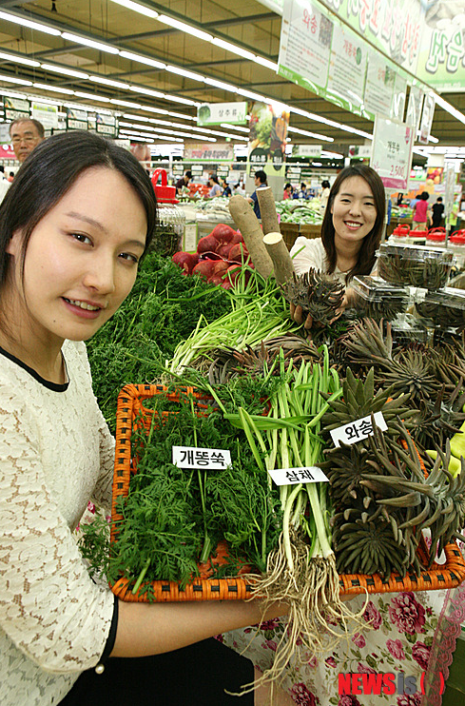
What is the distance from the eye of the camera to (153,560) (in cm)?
87

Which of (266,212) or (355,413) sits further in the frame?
(266,212)

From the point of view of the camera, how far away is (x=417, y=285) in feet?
5.69

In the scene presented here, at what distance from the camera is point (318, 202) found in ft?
30.6

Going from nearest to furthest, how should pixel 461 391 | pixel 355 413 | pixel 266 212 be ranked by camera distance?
pixel 355 413
pixel 461 391
pixel 266 212

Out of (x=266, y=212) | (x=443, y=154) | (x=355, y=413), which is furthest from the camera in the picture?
(x=443, y=154)

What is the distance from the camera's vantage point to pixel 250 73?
16.3m

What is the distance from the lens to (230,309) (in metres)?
2.03

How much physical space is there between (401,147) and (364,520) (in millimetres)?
4960

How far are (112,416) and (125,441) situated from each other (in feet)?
1.57

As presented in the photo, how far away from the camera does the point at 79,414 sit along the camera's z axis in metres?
1.22

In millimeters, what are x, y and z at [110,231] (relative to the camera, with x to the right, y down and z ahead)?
(-228, -227, 924)

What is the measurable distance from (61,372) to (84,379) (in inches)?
6.0

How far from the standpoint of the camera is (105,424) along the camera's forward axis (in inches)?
56.2

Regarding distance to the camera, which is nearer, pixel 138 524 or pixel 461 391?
pixel 138 524

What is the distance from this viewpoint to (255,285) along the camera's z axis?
2093mm

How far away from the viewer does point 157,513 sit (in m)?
0.89

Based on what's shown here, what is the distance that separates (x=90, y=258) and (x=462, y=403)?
3.30 ft

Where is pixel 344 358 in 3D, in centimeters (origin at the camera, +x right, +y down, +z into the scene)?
(34, 2, 150)

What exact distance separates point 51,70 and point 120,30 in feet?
13.4

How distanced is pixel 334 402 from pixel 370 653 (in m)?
0.69

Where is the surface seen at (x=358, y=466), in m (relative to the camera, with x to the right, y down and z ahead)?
(0.25, 0.23, 1.00)

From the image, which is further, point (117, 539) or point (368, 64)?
point (368, 64)
